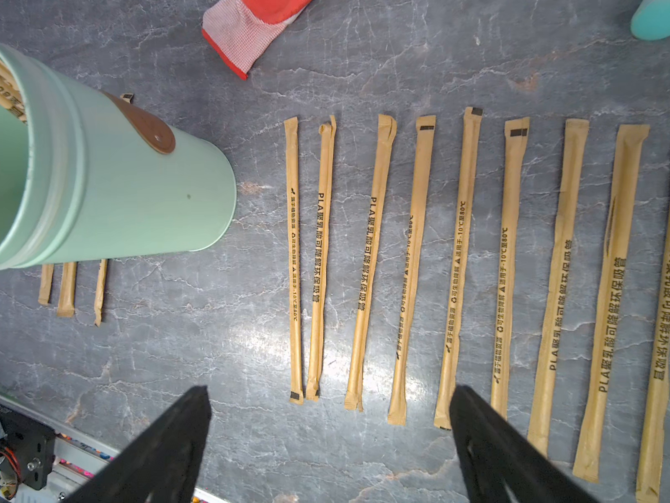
What vertical offset, in the gripper frame, lies between the mint-green cup and the gripper's approach axis? (in centimetres) Count down as positive.

-5.1

Which side of the fingers is the mint-green cup on, and how far over? (in centimetres) Positive means right.

-12.6

Suppose you drive the end effector forward by 10 centimetres. Would you still come up short of the mint-green cup?

no

